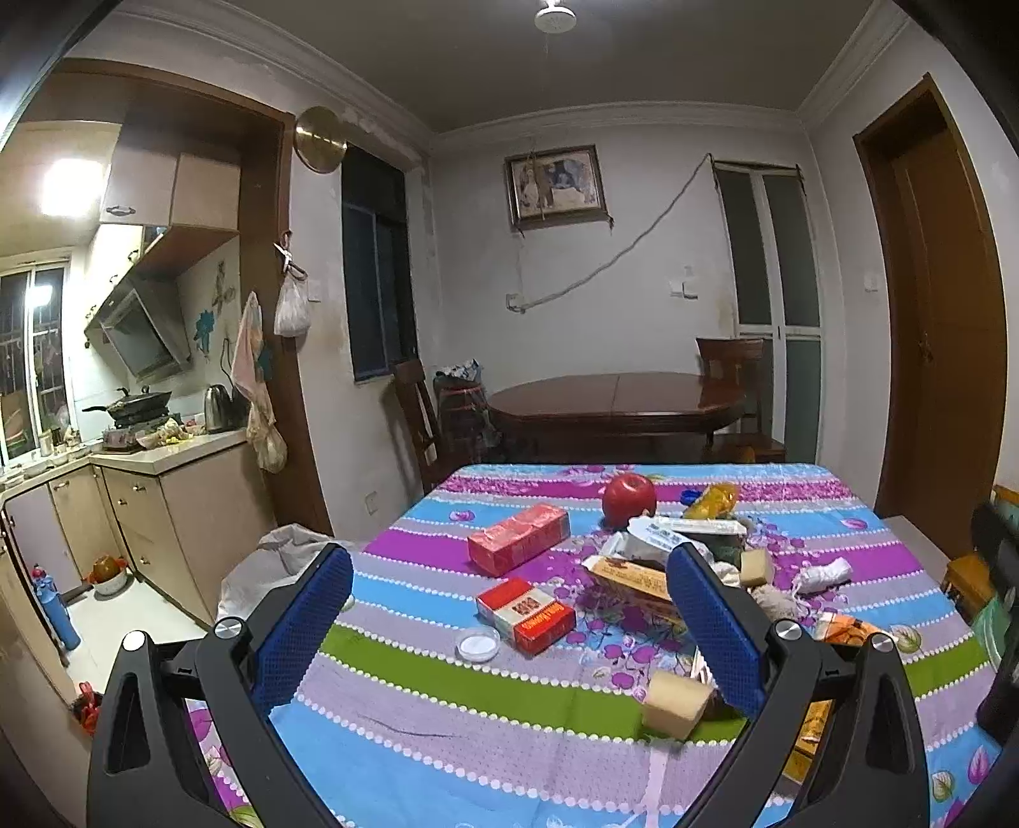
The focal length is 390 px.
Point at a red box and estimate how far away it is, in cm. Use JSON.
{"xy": [518, 539], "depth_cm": 46.9}
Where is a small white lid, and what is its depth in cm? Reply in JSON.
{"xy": [479, 642], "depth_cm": 34.3}
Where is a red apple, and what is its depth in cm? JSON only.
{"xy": [628, 495], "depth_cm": 51.1}
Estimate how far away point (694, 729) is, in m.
0.206
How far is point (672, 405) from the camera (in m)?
1.261
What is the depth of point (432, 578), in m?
0.458
